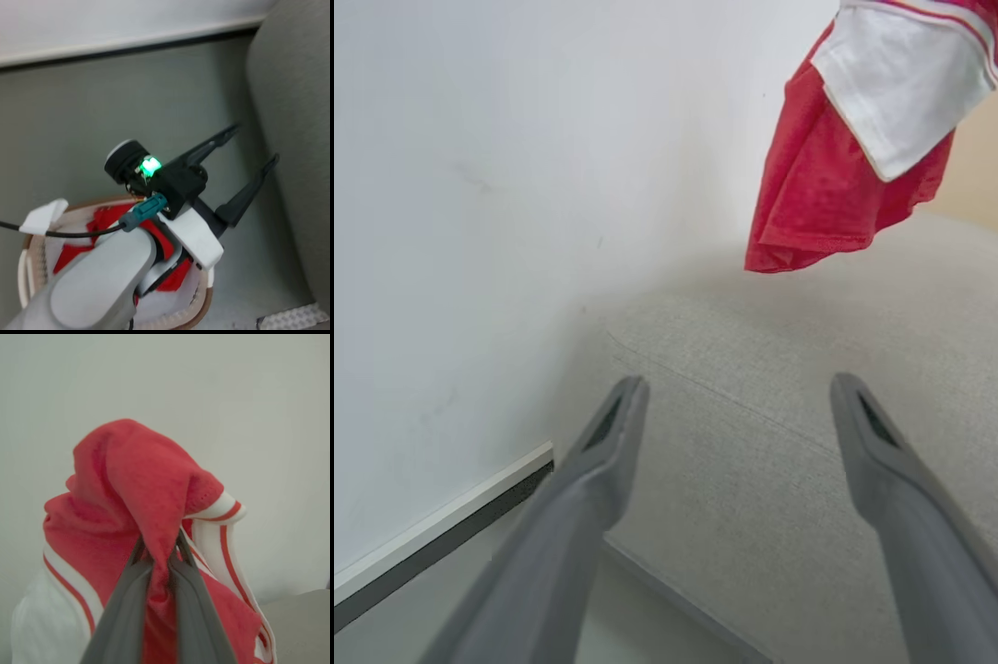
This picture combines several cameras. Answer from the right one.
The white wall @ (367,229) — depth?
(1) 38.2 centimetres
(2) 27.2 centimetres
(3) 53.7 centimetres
(1)
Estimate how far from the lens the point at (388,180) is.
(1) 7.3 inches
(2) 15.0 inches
(2)
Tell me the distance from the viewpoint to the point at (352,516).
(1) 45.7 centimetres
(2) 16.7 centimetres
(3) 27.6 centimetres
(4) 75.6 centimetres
(1)
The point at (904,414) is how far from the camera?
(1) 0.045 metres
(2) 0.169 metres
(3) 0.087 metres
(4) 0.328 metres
(4)
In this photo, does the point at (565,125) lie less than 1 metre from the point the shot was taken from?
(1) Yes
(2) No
(1)
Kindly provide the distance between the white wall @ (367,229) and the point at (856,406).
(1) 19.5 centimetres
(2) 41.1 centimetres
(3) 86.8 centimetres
(2)
